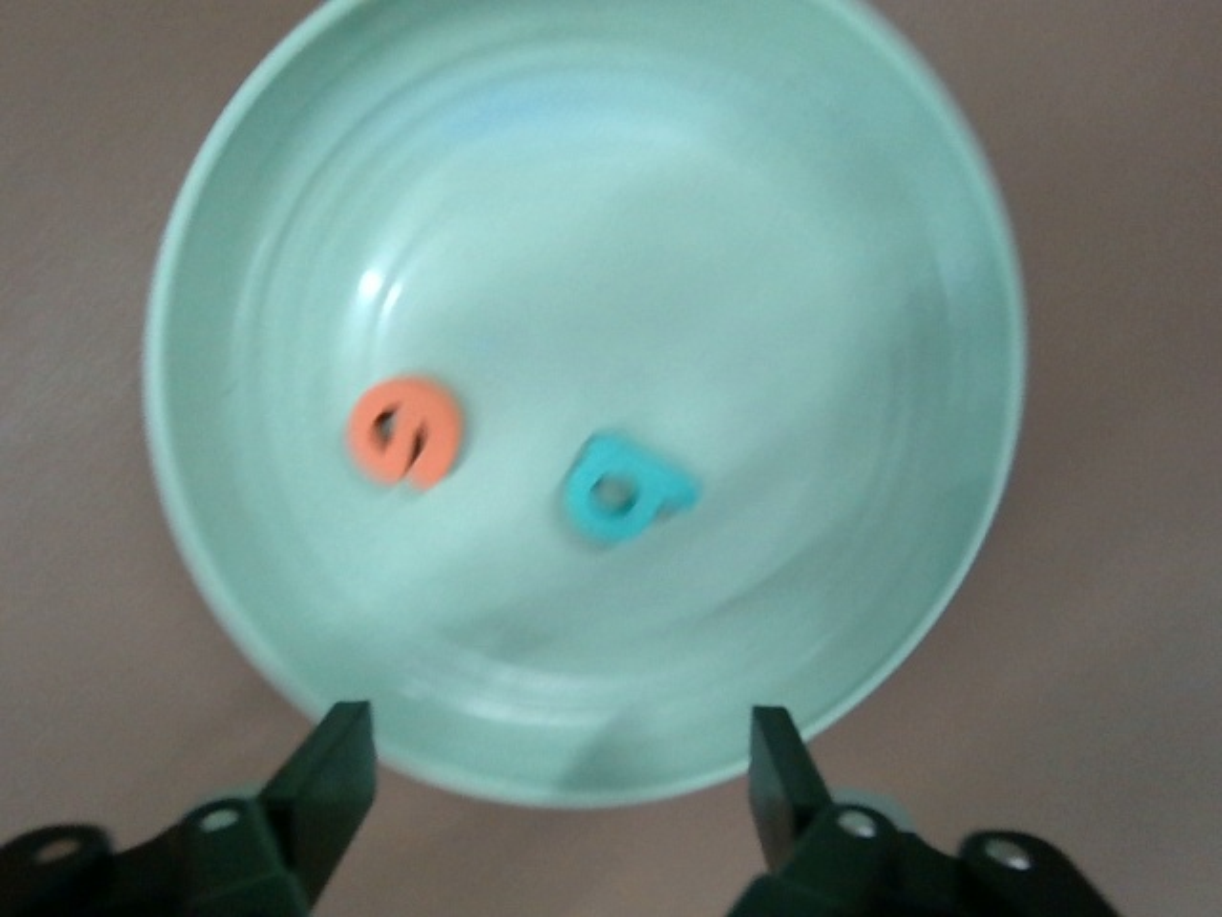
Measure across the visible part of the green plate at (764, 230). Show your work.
Real size ~ 19.9 cm
Edge pixels: (146, 404), (1022, 404)
Size in pixels = 1022 - 146 = 876 px
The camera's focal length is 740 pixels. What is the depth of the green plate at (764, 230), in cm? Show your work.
Depth = focal length * real size / size in pixels = 740 * 19.9 / 876 = 16.8 cm
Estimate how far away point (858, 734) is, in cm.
22.8
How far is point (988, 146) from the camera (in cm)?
20.0
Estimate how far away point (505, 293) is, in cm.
17.8
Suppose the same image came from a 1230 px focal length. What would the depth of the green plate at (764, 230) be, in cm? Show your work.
Depth = focal length * real size / size in pixels = 1230 * 19.9 / 876 = 27.9 cm
